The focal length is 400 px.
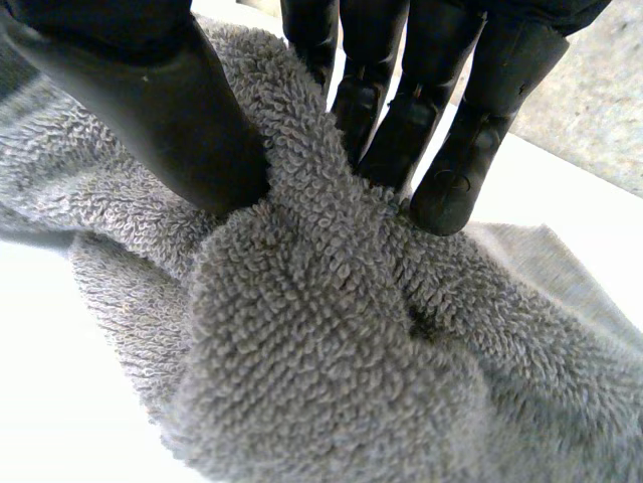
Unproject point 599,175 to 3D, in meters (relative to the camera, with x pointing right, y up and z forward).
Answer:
(0.352, 0.078, 0.491)

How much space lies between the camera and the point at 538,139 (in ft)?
1.726

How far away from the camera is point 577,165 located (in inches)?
19.85

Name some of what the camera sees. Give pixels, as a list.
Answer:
- towel [322, 332]

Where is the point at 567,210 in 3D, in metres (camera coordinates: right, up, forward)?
(0.254, 0.028, 0.400)

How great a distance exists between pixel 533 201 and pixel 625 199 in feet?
0.490

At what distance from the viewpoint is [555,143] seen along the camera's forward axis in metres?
0.514

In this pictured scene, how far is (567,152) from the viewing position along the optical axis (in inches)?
20.00

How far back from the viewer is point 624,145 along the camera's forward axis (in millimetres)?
466

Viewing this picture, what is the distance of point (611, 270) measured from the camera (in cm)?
32.8

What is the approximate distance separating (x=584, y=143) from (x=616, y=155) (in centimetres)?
3.8

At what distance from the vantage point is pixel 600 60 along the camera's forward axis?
0.458 metres

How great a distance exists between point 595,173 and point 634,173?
3.9 cm

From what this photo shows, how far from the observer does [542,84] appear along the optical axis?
1.653 feet
